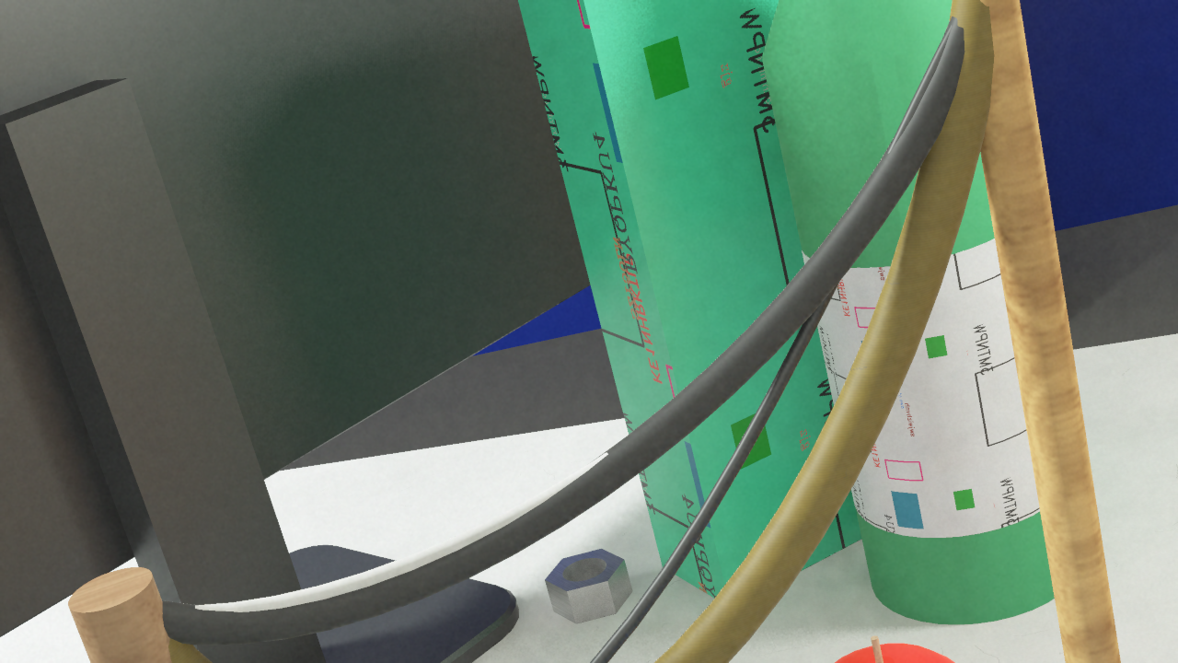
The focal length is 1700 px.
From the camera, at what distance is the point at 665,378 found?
27.68 inches

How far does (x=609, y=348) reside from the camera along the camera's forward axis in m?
0.741

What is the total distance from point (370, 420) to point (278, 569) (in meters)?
2.257

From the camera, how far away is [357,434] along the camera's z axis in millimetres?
2925

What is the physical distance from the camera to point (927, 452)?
2.142 ft

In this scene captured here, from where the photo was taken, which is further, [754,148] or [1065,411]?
[754,148]

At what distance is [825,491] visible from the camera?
1.288 ft

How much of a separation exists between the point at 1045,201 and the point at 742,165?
309 mm

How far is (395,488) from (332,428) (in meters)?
0.167

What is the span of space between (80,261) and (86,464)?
89mm

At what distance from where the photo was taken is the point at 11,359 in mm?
662

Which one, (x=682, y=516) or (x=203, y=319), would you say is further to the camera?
(x=682, y=516)

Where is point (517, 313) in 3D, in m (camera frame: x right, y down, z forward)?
(-0.036, -0.009, 0.860)

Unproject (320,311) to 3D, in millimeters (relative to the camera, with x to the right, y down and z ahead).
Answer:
(-122, -9, 770)

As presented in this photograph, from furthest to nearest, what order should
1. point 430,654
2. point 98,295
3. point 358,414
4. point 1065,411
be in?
1. point 358,414
2. point 430,654
3. point 98,295
4. point 1065,411

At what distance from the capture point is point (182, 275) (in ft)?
2.248

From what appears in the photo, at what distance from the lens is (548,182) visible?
2.853 feet

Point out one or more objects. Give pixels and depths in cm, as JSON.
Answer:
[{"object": "nut", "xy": [588, 586], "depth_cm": 74.7}]
